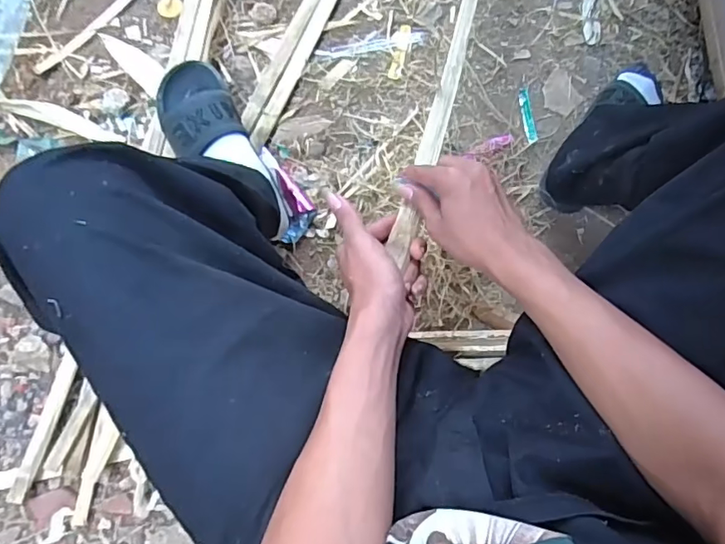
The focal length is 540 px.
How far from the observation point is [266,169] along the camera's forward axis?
2.706 ft

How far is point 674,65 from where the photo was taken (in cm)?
79.6

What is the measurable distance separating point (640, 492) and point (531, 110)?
0.656m

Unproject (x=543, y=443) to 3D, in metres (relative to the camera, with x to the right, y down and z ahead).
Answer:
(0.125, 0.118, 0.352)

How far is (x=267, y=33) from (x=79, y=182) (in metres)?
0.603

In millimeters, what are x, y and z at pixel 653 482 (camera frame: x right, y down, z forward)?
(190, 137, 323)

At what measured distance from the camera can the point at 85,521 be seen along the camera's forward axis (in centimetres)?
86.5

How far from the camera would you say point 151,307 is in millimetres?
384

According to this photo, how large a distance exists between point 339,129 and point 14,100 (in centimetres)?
48.3

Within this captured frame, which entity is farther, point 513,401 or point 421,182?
point 421,182

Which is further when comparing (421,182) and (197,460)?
(421,182)

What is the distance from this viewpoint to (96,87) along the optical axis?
0.916 metres

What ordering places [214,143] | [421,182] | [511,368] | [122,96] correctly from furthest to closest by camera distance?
[122,96], [214,143], [421,182], [511,368]

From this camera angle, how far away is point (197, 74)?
0.831 meters

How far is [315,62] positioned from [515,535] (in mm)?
767

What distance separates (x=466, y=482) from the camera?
0.356 metres

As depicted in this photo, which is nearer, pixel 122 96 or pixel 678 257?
pixel 678 257

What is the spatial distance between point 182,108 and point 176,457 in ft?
1.850

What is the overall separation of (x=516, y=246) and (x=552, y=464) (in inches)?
6.60

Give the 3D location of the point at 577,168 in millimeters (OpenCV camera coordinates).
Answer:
(287, -138, 676)

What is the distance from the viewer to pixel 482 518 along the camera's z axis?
32.4 cm

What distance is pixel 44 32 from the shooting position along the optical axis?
933 millimetres

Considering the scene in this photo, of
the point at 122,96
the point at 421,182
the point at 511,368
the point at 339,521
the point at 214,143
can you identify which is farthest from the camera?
the point at 122,96
